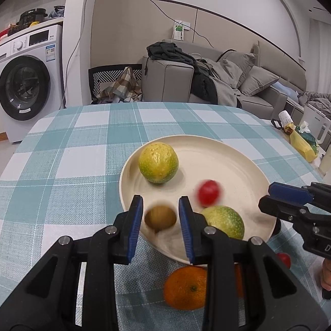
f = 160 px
<question>How far away does the small brown fruit at 160,218 sit from the point where this was shot, in m? Leave out the unit.</question>
<answer>0.135</answer>
<question>Checking: how far is the orange at 185,288 from the surface at 162,273, in m? Leave out the unit.</question>
<answer>0.040</answer>
<question>what depth is the checked desk at 63,163 at
Use m. Leave out the unit.</question>
<answer>0.203</answer>
<question>Which is the far one, the surface at 194,77 or the orange at 185,288?</question>
<answer>surface at 194,77</answer>
<question>How much distance lies between the checked desk at 63,163 and the small brown fruit at 160,218, point to point, in m? Leave out the unit.</question>
<answer>0.173</answer>
